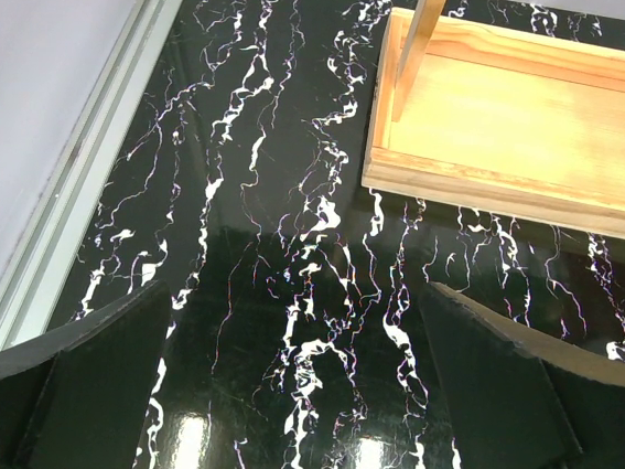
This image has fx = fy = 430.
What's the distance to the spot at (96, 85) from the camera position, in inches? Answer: Approximately 20.6 in.
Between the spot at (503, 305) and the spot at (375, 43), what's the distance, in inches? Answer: Around 14.6 in.
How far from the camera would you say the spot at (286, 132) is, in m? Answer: 0.496 m, roughly.
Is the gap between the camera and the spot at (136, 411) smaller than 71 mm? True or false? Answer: False
